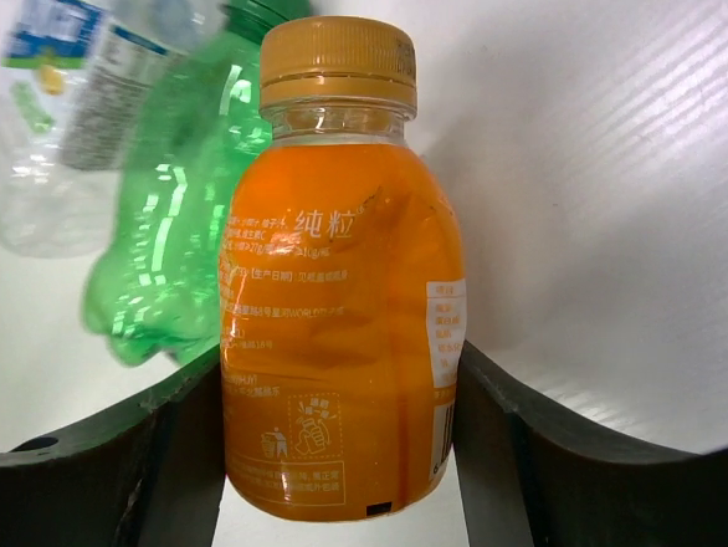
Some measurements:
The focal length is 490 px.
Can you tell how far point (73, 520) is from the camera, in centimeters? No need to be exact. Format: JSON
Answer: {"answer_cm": 6}
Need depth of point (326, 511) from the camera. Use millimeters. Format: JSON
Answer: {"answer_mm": 105}
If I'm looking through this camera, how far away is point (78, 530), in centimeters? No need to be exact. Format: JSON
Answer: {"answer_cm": 6}
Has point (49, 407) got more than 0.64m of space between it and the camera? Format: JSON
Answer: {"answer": false}
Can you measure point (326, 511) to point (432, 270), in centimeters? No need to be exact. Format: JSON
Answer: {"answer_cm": 6}
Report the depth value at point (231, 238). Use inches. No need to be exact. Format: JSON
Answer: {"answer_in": 4}
